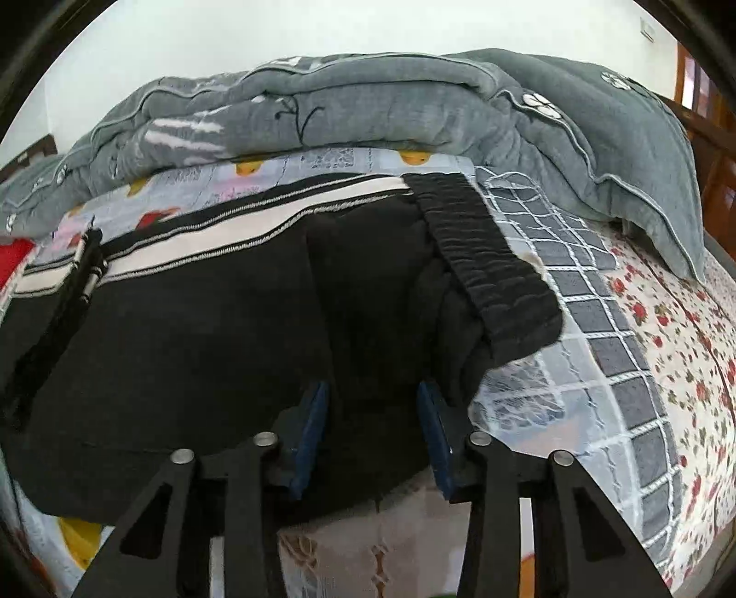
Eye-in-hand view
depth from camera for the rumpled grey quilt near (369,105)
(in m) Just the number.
0.301
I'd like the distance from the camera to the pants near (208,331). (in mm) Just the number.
138
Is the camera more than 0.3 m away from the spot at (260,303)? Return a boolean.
False
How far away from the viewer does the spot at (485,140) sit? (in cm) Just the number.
32.0
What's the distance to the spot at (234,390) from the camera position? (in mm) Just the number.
121
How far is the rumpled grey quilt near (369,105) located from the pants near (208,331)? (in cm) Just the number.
33.8
